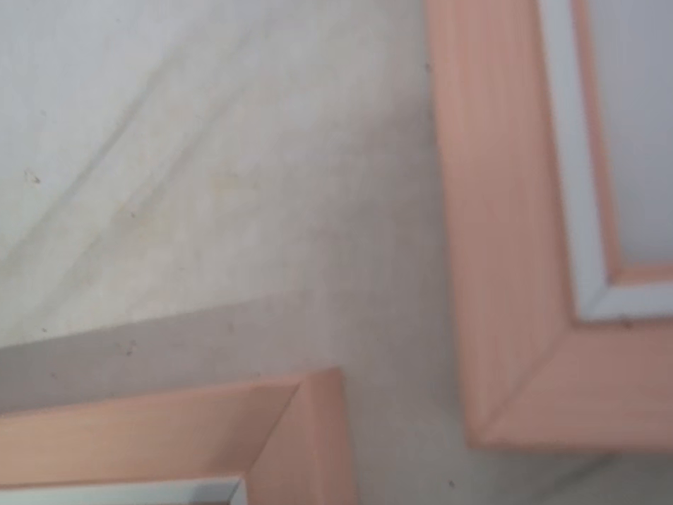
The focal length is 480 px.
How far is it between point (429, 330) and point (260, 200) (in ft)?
0.158

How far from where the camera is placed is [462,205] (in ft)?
0.327

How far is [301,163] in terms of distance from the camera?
11.3 centimetres

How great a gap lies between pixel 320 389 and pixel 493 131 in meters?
0.057

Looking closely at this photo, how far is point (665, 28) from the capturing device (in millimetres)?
93

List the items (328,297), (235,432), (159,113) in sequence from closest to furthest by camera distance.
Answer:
(235,432)
(328,297)
(159,113)

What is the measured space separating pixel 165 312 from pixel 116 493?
4.2 cm

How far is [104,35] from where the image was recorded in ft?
0.452

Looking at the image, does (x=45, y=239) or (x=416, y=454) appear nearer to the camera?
(x=416, y=454)

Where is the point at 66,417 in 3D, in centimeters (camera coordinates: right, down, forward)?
(-6.0, 3.4, 9.6)

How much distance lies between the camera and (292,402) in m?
0.084

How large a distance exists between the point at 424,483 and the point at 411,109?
0.072m

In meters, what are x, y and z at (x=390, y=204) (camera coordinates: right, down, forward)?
(0.011, -0.009, 0.105)

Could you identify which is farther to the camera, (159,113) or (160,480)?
(159,113)

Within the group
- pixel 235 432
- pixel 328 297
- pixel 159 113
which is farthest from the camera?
pixel 159 113

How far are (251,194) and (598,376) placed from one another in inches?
3.13

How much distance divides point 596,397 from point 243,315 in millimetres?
72

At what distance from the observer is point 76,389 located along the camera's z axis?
0.121 metres

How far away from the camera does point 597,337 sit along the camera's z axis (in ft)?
0.294

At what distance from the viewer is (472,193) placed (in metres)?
0.099

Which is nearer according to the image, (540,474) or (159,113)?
(540,474)

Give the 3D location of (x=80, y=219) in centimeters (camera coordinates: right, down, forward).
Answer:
(-7.4, -0.9, 13.0)

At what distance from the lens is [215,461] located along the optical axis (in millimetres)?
86
